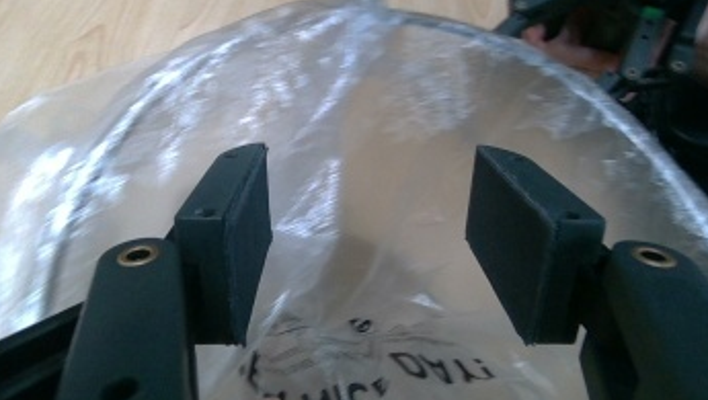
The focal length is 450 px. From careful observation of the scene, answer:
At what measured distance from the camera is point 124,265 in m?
0.073

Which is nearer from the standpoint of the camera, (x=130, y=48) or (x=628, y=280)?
(x=628, y=280)

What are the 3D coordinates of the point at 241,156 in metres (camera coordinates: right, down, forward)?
(-0.026, -0.010, 0.103)

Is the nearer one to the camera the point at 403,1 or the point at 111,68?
the point at 111,68

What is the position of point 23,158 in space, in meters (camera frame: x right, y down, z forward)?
(-0.186, -0.023, 0.245)

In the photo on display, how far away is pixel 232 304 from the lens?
0.083 m

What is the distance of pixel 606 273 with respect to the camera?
0.077 metres

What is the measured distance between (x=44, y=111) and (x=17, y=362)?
24.5 centimetres

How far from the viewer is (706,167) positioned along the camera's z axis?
426mm

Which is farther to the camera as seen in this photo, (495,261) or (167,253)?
(495,261)

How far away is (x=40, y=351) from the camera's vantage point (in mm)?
69

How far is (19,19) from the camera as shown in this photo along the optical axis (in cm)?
28.3

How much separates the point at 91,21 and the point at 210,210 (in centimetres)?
29.0

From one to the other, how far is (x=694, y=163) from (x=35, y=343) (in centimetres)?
52.0

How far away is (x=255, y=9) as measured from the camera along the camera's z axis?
1.086ft

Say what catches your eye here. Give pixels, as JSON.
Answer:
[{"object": "plastic bag", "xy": [392, 152]}]

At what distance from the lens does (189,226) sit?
0.254 ft
